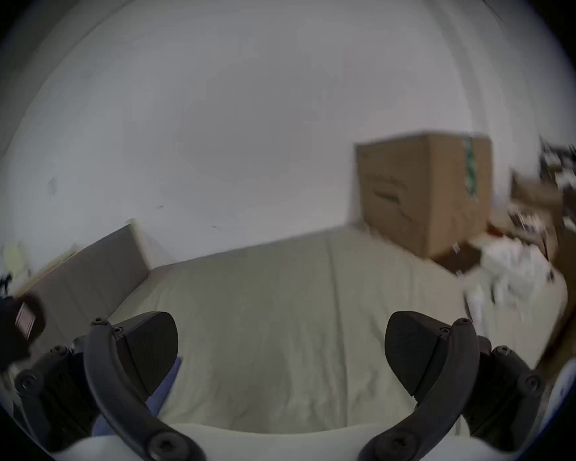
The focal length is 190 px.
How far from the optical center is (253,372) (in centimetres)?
35.6

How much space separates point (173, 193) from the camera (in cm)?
97.3

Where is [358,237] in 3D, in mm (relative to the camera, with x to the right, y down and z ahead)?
(334, 32, 845)

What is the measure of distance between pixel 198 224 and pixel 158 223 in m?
0.29

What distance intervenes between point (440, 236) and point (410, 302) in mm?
359

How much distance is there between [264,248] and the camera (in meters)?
1.01

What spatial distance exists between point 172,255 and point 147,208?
0.35 metres

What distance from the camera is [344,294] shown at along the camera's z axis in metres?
0.53

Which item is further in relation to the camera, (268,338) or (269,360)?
(268,338)

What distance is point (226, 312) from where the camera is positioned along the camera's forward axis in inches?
23.09

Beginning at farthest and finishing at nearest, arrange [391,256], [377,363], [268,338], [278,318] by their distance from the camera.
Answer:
[391,256] > [278,318] > [268,338] > [377,363]

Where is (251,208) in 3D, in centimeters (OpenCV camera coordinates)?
(-21.2, -12.6, 106.8)

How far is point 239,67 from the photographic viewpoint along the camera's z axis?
782mm

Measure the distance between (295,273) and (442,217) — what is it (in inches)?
24.22

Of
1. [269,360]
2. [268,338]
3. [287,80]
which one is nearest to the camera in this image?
[269,360]

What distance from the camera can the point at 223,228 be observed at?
3.548 feet

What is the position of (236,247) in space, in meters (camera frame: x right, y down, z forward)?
(-0.317, 0.105, 1.127)

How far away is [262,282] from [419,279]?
562 millimetres

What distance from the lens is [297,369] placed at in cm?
34.4

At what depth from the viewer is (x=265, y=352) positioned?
0.41 meters

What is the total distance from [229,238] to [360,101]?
1.18 m

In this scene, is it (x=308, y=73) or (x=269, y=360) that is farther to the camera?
(x=308, y=73)

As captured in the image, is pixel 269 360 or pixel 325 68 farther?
pixel 325 68
